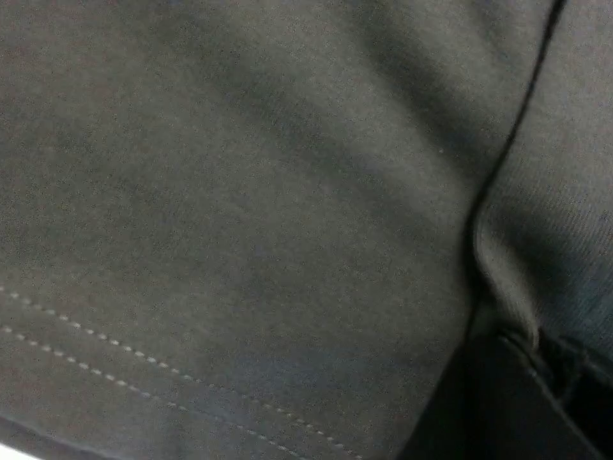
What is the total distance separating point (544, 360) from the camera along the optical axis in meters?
0.105

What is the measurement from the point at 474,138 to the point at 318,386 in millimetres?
58

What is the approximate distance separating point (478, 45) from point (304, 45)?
3.3cm

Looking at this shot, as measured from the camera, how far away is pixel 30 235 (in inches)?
4.29

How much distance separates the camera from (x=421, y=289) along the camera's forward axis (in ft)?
0.382

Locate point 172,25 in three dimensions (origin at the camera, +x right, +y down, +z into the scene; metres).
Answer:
(-0.025, -0.038, 0.108)

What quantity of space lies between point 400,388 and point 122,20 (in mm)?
90

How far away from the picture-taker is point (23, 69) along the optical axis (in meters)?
0.106

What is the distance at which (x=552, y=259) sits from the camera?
0.116 m

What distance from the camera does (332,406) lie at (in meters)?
0.117

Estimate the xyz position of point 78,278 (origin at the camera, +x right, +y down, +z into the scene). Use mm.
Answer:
(-43, 9, 110)

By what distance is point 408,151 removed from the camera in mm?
113

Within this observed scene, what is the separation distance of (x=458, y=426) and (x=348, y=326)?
28mm

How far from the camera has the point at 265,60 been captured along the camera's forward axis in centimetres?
10.8

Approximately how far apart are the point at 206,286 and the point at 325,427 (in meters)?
0.038

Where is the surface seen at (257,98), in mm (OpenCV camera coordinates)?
(-9, -25, 110)

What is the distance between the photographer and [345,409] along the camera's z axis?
0.117m

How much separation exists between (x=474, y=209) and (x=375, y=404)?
0.044 metres
